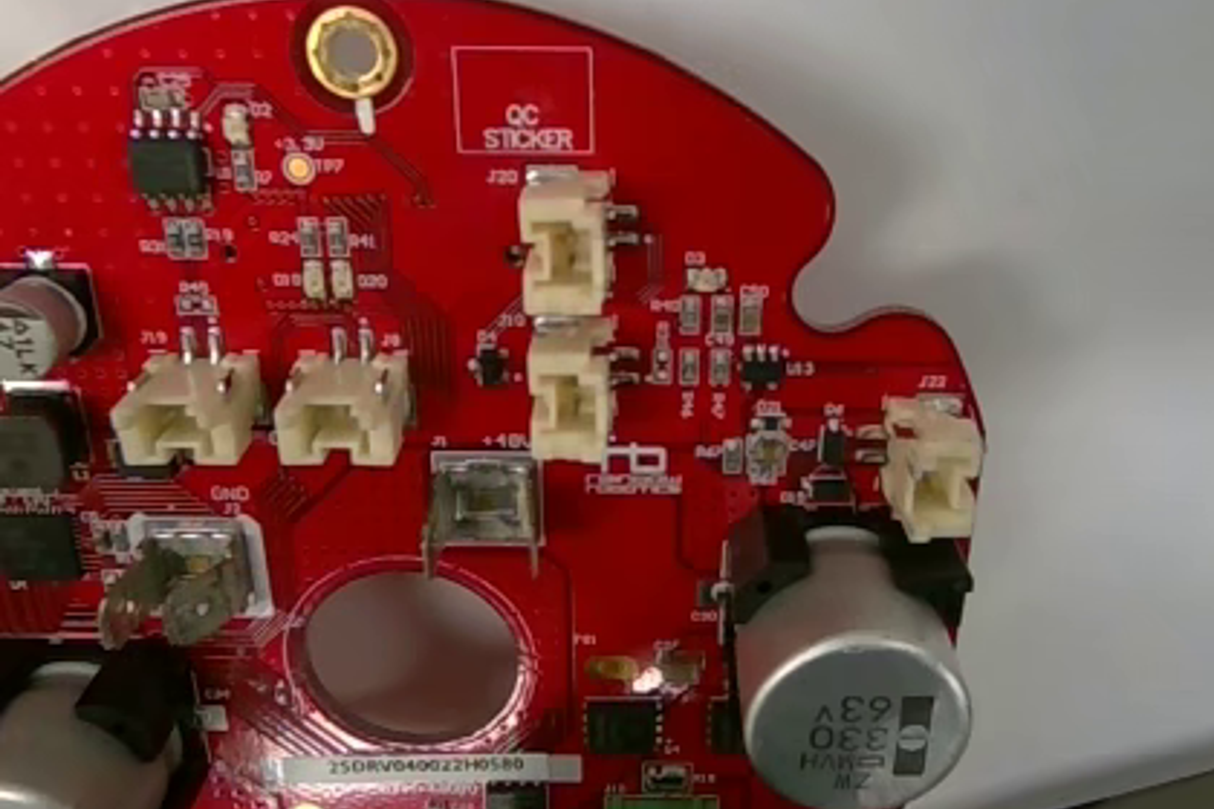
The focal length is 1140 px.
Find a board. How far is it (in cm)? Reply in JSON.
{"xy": [215, 183], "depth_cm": 8.4}
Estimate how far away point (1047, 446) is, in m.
0.109
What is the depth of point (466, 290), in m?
0.088
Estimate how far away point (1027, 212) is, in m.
0.100
